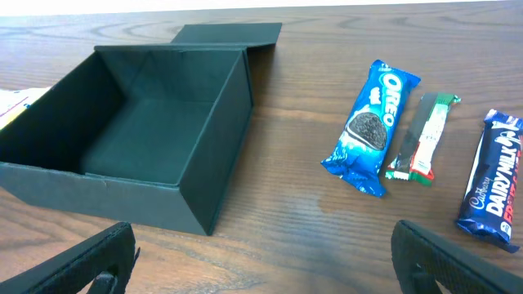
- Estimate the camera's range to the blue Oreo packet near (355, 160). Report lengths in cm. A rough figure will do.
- about 22 centimeters
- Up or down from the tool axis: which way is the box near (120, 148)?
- down
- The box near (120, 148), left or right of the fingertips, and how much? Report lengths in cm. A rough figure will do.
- left by 17 centimeters
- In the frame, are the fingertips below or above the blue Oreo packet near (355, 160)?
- below
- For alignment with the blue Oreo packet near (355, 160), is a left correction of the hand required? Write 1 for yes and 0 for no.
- 0
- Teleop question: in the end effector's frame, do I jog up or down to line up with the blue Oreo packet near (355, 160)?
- down
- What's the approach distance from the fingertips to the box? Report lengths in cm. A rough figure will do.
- about 22 centimeters
